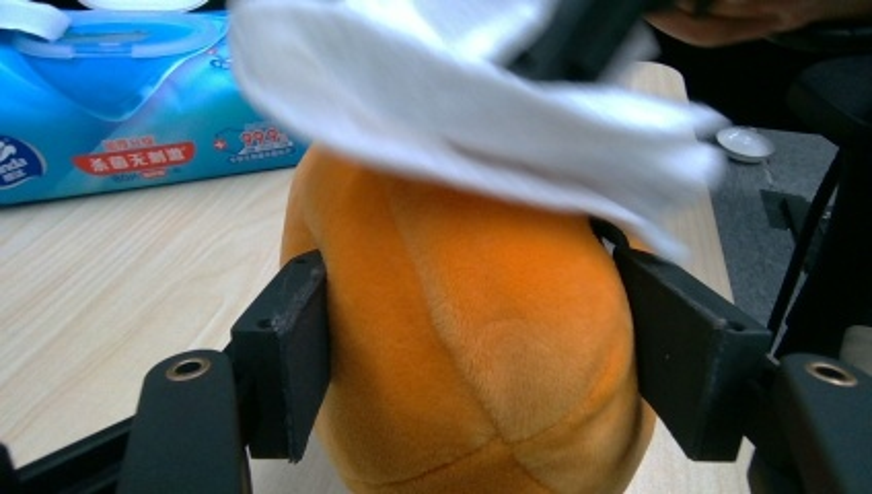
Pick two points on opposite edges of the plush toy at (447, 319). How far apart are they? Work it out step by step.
True span ≈ 5.5 cm
Opposite edges: (330, 319), (630, 319)
Span in the image = 630 - 330 = 300 px
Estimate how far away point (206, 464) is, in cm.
4.8
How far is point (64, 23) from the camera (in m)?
0.25
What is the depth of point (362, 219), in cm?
8.3
